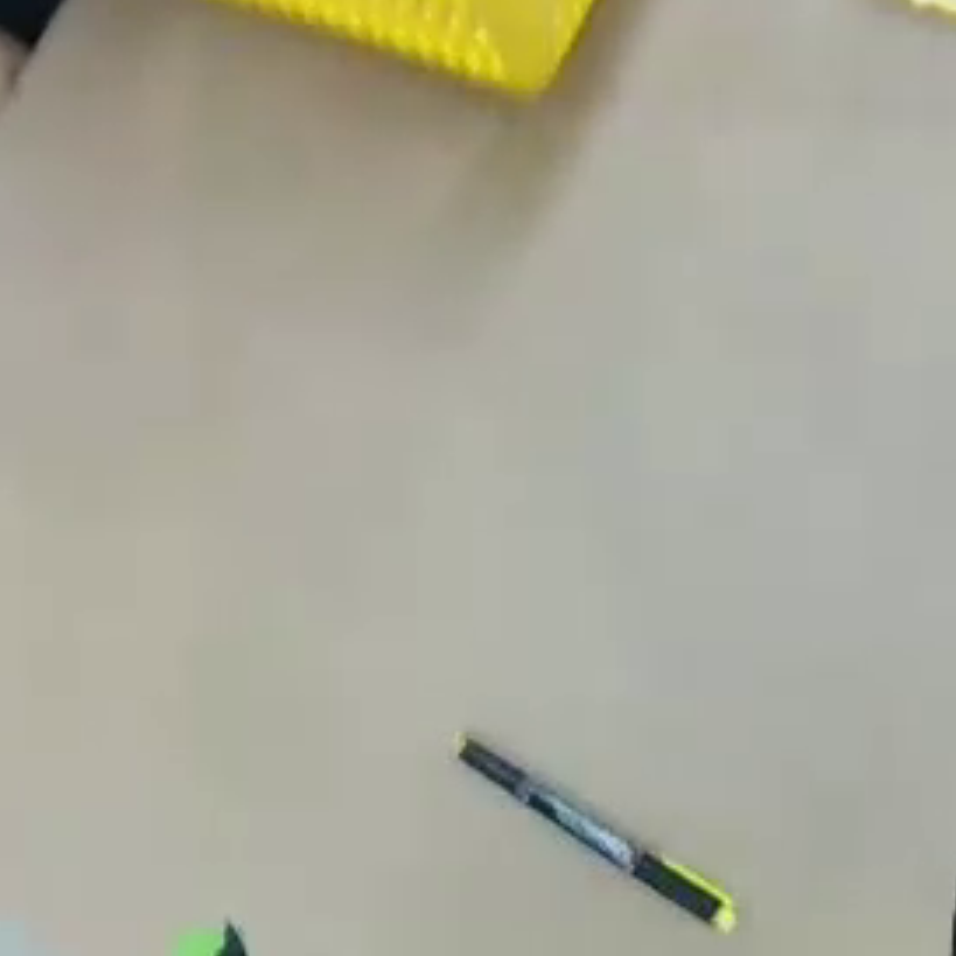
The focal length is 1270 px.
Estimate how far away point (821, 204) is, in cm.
52.7
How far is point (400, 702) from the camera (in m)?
0.525
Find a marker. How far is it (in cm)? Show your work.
Location: (663, 877)
Endpoints: (461, 748), (734, 919)
Apparent size = sqrt((734 - 461)^2 + (919 - 748)^2) = 322 px
True size ≈ 13.2 cm
Depth = focal length * true size / apparent size = 1270 * 13.2 / 322 = 52.1 cm
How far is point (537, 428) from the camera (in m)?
0.530
